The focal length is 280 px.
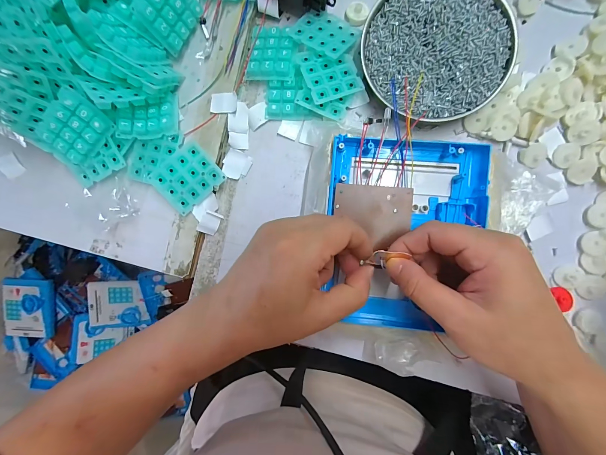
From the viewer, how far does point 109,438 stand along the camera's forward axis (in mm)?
211

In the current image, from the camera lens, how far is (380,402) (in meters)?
0.326

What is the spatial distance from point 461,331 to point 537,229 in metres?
0.176

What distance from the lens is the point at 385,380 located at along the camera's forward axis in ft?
1.090

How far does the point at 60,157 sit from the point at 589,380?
447 millimetres

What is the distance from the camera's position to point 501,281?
157mm

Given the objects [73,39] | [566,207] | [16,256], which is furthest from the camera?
[16,256]

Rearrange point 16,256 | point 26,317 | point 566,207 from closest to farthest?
point 566,207 → point 26,317 → point 16,256

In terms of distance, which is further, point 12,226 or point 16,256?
point 16,256

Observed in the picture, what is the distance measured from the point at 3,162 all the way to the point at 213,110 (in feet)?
0.804

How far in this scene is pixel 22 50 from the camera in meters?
0.223

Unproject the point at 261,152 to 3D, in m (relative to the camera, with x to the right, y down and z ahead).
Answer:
(-0.044, -0.080, 0.293)

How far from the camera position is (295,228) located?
17.4cm

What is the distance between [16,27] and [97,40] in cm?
5.3

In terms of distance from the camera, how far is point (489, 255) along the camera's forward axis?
0.529 ft

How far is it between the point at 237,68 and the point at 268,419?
13.12 inches

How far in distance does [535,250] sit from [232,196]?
30.9 centimetres

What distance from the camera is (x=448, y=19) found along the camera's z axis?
0.251 m

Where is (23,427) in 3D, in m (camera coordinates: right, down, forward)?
(-0.206, 0.147, 0.204)

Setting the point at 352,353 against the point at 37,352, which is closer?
the point at 352,353

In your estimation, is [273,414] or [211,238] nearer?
[273,414]

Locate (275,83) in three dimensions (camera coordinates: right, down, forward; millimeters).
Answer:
(-28, -147, 283)

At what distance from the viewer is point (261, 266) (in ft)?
0.559
